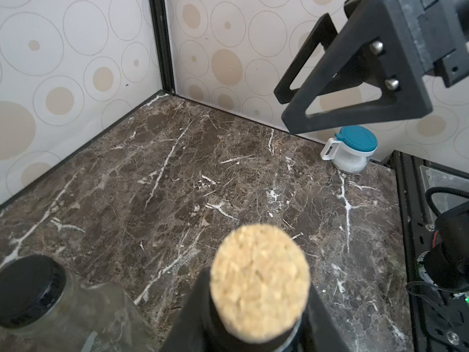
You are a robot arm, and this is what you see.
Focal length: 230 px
| the cork aperture needed | 1 in |
| nearer of the black cap at [25, 289] and the cork | the cork |
| sensor-to-bottle at [76, 319] distance | 5 in |
